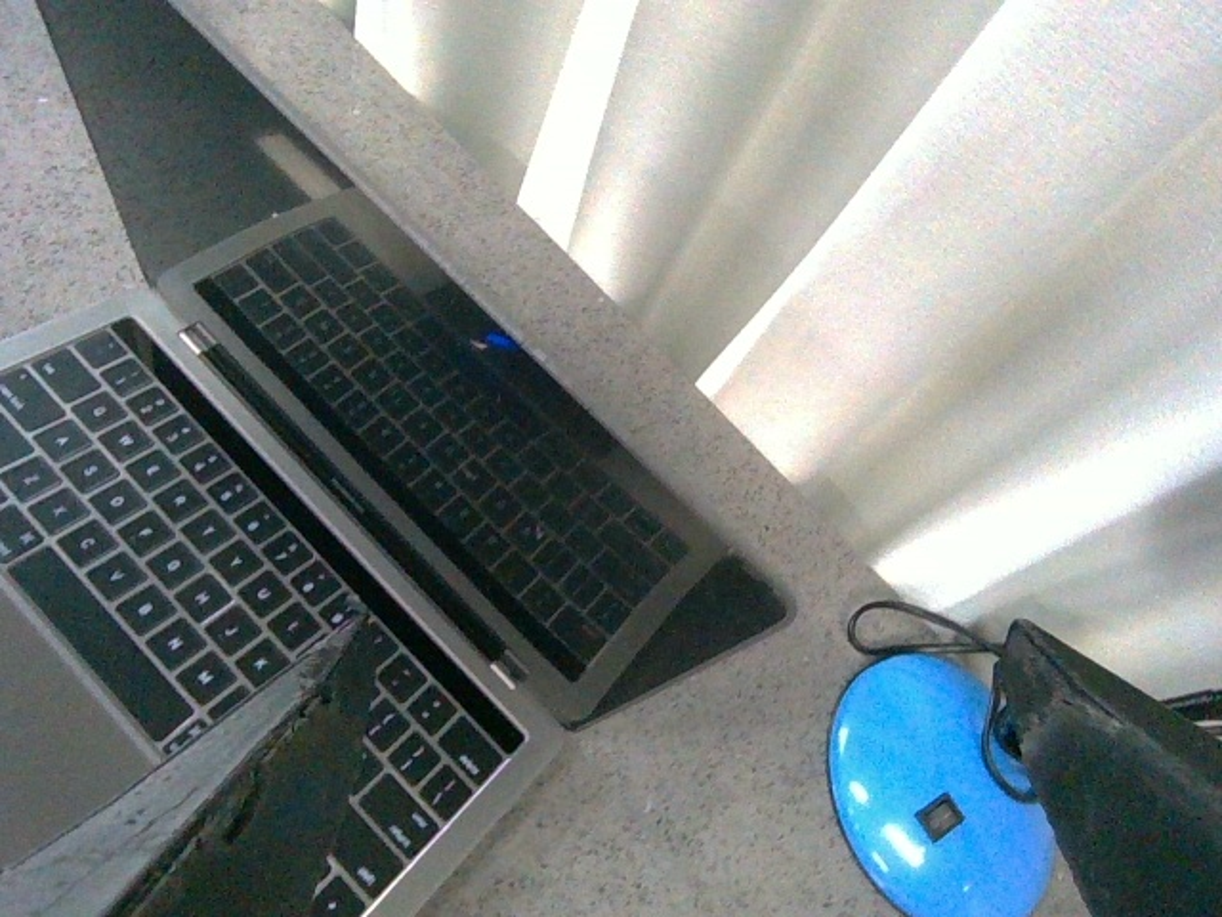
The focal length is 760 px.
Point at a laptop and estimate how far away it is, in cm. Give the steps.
Position in the image: (270, 444)
Edges: (63, 319), (475, 841)
Apparent span = sqrt((475 - 63)**2 + (841 - 319)**2) = 665 px
Actual span ~ 30.3 cm
Distance from the camera = focal length * actual span / apparent span = 760 * 30.3 / 665 = 34.6 cm
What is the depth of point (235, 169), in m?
0.223
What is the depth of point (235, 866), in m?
0.067
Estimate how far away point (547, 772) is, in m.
0.340
